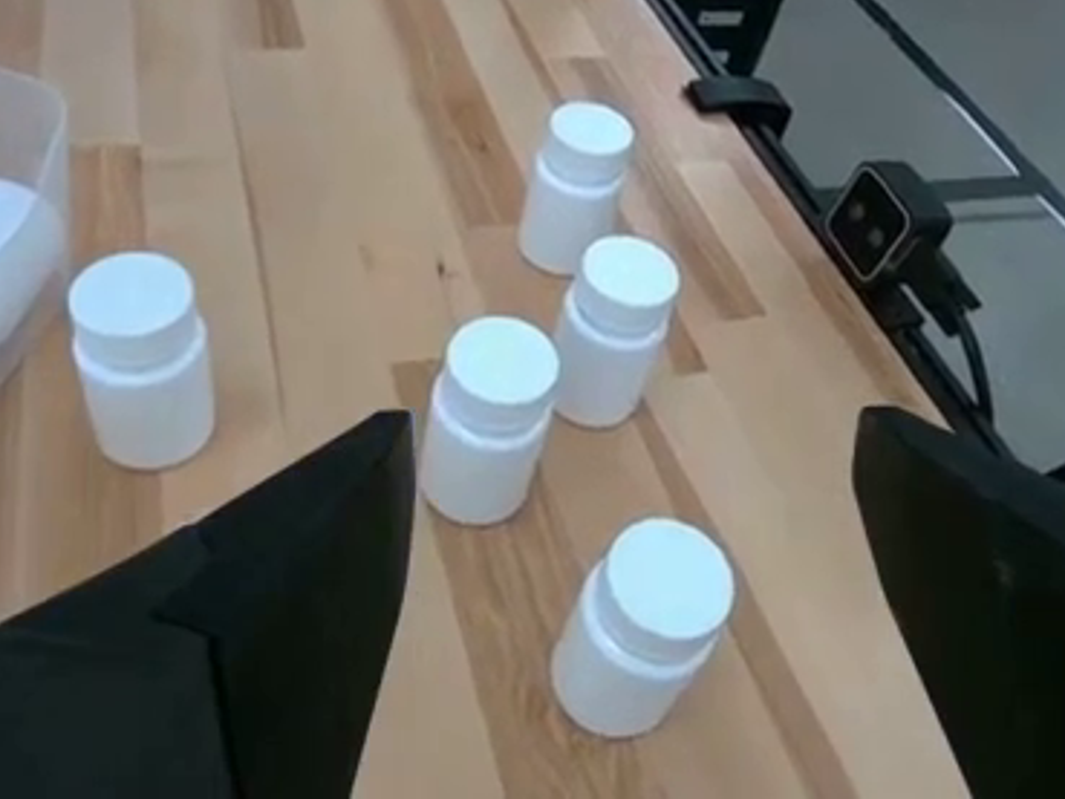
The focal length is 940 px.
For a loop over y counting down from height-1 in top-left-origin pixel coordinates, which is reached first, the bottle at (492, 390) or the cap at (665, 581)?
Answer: the cap
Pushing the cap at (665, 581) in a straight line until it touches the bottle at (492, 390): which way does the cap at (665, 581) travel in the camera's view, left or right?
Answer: left
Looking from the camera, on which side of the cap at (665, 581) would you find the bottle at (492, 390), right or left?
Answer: left
